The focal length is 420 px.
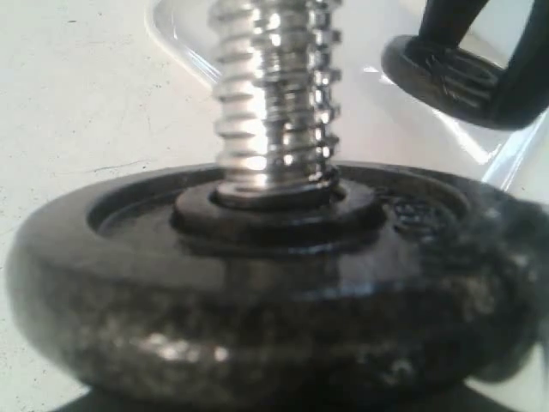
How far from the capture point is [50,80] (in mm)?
261

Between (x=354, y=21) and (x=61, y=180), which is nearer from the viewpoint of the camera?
(x=61, y=180)

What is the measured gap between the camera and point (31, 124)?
0.25 meters

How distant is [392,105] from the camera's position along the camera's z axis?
0.30 m

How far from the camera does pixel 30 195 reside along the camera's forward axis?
228mm

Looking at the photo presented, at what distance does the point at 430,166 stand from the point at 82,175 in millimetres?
217

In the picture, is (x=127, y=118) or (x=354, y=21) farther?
(x=354, y=21)

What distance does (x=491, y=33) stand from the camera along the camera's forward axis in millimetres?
355

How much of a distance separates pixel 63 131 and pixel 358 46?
21.4 centimetres

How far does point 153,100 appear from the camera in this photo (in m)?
0.27

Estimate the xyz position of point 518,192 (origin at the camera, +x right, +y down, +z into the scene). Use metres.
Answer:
(0.166, 0.004, 0.289)

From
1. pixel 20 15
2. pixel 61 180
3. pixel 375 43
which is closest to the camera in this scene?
pixel 61 180

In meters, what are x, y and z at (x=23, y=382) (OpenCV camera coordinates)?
(-0.112, 0.088, 0.192)

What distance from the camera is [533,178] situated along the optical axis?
29.7 cm

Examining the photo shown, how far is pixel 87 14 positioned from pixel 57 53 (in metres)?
0.04

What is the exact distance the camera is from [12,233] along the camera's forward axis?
0.718 feet

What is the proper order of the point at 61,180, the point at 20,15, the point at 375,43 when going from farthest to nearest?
the point at 375,43
the point at 20,15
the point at 61,180

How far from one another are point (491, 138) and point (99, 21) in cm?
28.5

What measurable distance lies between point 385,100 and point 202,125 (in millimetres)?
133

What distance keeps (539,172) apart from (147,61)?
11.05 inches

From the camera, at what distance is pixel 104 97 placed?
10.32 inches

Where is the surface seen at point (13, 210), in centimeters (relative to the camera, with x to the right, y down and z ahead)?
(-13.6, 1.3, 22.4)
